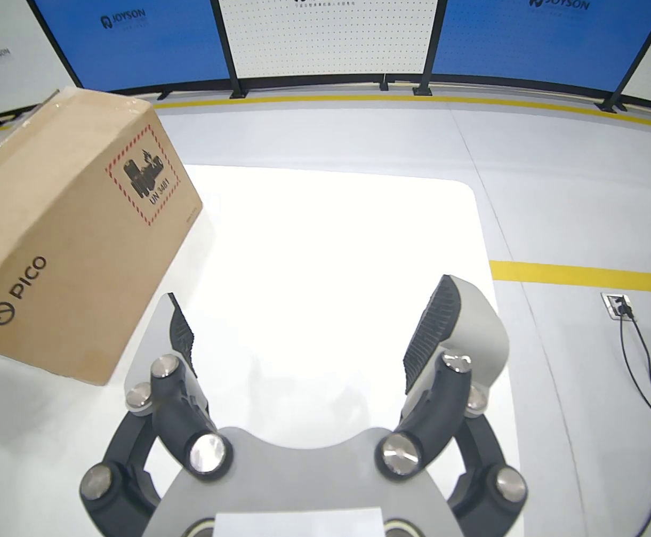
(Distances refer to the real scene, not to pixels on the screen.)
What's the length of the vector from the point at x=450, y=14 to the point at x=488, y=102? Around 64 centimeters.
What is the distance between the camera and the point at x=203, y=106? Around 196 centimeters.
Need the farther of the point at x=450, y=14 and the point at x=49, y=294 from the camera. The point at x=450, y=14.
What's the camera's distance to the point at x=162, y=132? Around 32 centimeters.
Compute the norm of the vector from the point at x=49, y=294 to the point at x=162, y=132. Around 23 centimeters.
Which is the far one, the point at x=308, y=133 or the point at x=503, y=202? The point at x=308, y=133.
